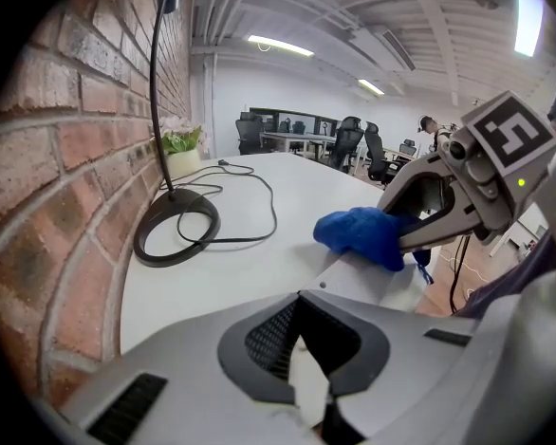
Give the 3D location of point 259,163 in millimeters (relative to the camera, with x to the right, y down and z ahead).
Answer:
(-77, -234, 551)

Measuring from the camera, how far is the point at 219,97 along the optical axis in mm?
2613

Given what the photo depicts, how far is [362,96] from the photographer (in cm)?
344.0

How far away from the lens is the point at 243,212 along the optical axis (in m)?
0.260

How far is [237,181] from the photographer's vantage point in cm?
38.5

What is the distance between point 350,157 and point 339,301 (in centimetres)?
215.7

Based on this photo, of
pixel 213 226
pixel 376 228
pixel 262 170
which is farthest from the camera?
pixel 262 170

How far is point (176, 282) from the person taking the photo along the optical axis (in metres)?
0.144

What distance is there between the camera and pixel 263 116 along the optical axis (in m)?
3.271

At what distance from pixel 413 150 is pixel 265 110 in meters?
4.119

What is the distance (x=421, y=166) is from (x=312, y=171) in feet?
1.315

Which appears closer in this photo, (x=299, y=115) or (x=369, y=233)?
(x=369, y=233)

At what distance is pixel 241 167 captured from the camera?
19.62 inches

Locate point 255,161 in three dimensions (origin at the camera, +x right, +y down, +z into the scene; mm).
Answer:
(-97, -254, 578)

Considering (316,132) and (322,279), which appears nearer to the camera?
(322,279)

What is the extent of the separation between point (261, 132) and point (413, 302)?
3386 mm

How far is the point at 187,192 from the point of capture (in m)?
0.285

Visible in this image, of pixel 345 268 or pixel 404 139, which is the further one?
pixel 404 139

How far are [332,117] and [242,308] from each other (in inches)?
211.37

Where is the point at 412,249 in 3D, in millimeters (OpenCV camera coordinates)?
(125, 26, 100)

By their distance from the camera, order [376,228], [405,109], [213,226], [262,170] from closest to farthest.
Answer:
[376,228] < [213,226] < [262,170] < [405,109]

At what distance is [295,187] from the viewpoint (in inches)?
14.06

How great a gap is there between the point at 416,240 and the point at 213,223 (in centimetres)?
25.3
